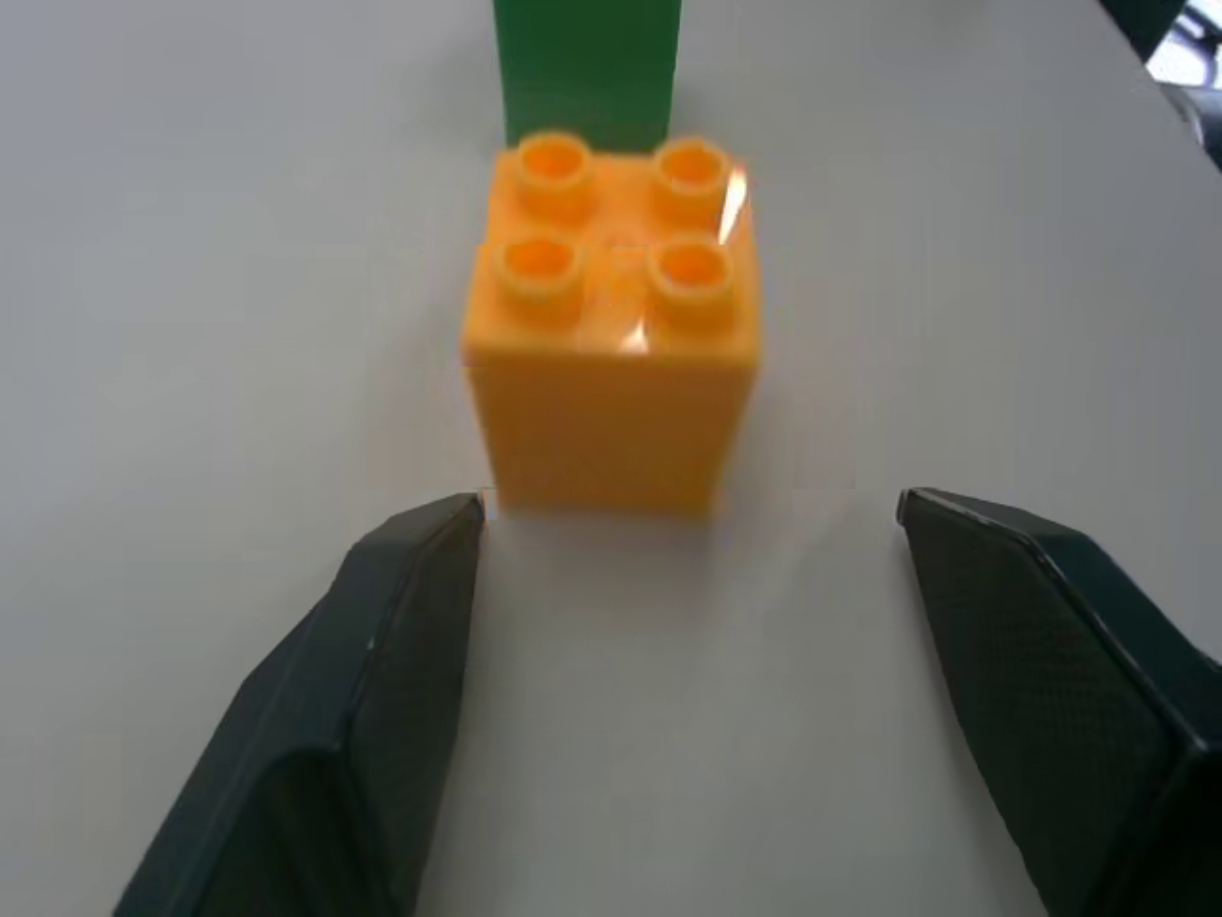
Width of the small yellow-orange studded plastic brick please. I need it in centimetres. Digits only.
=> 3.0
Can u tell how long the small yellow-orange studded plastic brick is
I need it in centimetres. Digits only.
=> 4.4
